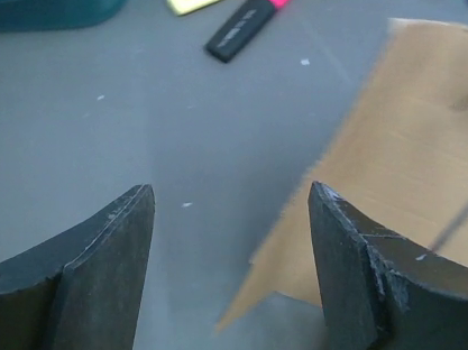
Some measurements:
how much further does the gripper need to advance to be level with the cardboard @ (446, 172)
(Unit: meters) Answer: 0.045 meters
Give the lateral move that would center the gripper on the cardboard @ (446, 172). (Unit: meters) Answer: right by 0.107 meters
